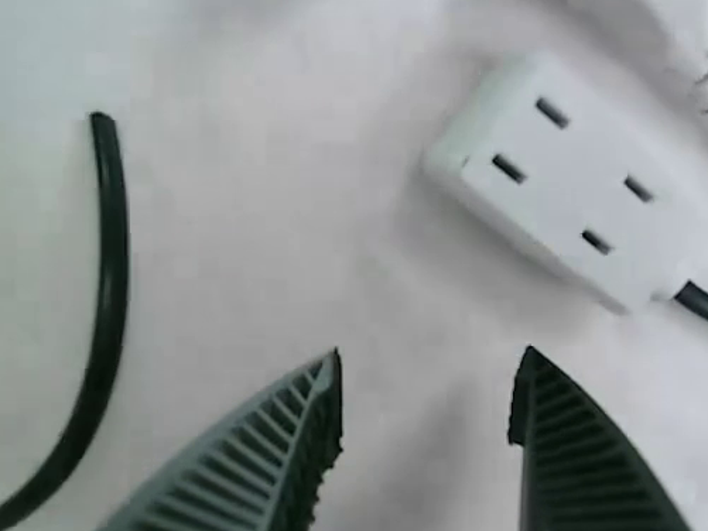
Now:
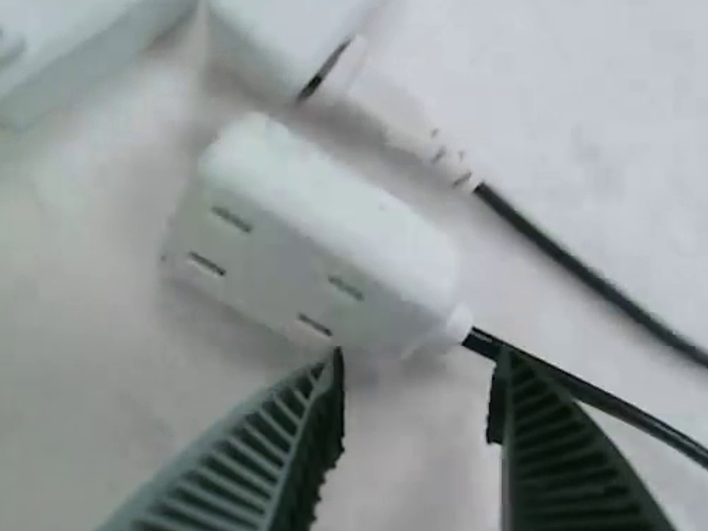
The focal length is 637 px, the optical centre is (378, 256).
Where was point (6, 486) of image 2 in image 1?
[261, 304]
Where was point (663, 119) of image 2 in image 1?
out of view
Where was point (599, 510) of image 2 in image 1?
on the gripper
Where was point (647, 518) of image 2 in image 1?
on the gripper
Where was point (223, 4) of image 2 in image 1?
out of view
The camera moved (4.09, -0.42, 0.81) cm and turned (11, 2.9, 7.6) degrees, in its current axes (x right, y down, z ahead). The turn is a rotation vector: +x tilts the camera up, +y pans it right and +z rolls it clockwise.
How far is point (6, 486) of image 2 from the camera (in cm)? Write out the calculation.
In image 1: (261, 304)
Lens distortion: small
With the camera's turn undone = (261, 304) rotated by (-11, -2.9, -7.6) degrees = (239, 450)
Disparity in x = 239 - 6 = 233 px
Pixels from centre = 239 - 378 = -139 px
Depth = (focal length * move right - pixels from centre * move ahead) / disparity = (637 * 4.09 - (-139) * 0.81) / 233 = (2605.33 - (-112.59)) / 233 = 2717.92 / 233 = 11.7 cm
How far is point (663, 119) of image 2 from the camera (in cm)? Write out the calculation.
In image 1: out of view, so can't triangulate
Estimated depth ~ 13.7 cm
